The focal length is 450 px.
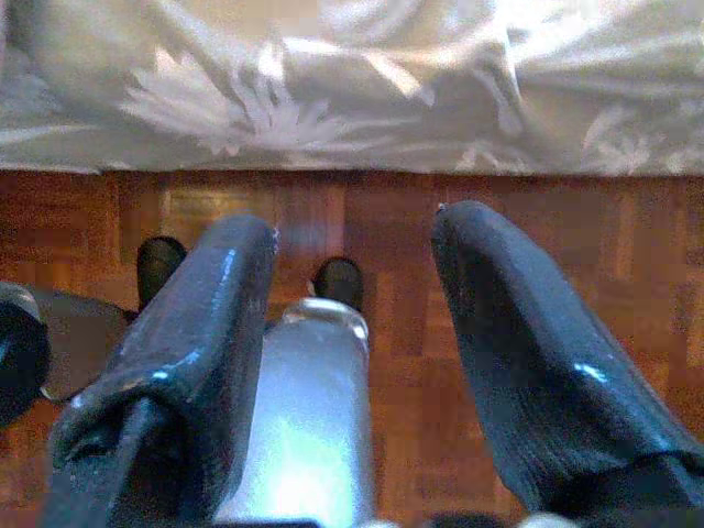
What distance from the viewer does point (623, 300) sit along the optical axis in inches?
27.94

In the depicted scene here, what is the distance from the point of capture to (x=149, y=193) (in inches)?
25.98

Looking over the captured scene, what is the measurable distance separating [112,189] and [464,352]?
69.9 centimetres

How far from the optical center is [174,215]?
26.17 inches

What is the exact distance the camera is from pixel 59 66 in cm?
27.7

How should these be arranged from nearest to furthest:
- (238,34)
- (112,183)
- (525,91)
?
(238,34)
(525,91)
(112,183)

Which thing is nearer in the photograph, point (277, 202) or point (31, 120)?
point (31, 120)

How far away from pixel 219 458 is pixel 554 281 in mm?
56

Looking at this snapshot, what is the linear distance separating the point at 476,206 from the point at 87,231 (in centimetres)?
72.2

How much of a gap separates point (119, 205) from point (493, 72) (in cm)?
58.5

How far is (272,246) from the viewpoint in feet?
0.314

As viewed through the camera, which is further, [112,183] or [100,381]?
[112,183]

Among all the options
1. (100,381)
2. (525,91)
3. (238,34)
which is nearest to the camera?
(100,381)

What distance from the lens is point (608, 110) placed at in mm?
350

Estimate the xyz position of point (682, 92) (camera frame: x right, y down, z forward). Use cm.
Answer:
(25.5, -12.8, 32.7)

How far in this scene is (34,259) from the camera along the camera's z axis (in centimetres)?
67.7

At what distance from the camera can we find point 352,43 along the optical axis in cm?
26.1

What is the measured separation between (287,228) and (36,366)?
39.7cm

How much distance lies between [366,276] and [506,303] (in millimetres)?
621

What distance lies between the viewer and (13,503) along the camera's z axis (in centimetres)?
72.7

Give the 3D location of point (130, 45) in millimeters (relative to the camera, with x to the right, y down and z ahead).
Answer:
(-133, -132, 264)

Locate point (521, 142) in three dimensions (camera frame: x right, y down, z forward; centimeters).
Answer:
(16.4, -11.2, 40.8)

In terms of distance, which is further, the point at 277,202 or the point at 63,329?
the point at 277,202
